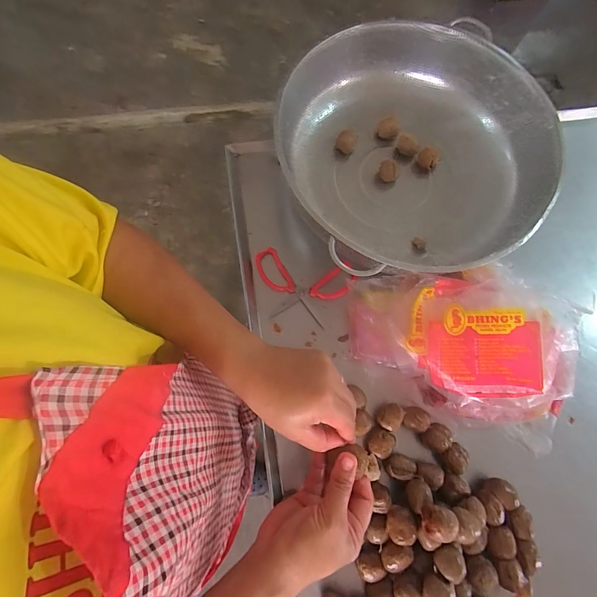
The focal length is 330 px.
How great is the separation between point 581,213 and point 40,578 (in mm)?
777

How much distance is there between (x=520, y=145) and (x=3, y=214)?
25.17 inches

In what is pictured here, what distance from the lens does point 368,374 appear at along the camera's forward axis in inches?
18.10

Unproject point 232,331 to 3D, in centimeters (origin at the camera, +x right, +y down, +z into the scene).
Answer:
(-6.1, 3.1, 30.6)

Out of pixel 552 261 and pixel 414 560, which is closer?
pixel 414 560

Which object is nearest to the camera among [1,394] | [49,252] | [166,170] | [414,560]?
[1,394]

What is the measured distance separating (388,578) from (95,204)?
502 millimetres

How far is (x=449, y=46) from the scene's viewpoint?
524mm

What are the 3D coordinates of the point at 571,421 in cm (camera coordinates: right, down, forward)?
(38.0, 17.1, 46.3)

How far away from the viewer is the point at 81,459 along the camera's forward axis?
181 millimetres

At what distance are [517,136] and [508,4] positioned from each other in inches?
69.87

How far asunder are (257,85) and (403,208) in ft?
4.471

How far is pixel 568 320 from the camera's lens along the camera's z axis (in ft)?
1.354

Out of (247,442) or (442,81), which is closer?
(247,442)

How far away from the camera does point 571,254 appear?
21.32 inches

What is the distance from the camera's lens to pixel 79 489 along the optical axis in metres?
0.174

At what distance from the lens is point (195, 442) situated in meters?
0.274

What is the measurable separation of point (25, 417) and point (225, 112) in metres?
1.673

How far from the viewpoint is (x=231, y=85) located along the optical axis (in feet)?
5.119

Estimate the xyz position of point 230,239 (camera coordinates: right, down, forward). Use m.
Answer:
(-0.274, -0.241, 1.347)

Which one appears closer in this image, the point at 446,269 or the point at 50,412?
the point at 50,412

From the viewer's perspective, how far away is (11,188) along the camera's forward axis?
0.693ft

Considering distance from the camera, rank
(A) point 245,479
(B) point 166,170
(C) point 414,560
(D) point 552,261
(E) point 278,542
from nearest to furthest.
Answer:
(E) point 278,542 < (C) point 414,560 < (A) point 245,479 < (D) point 552,261 < (B) point 166,170
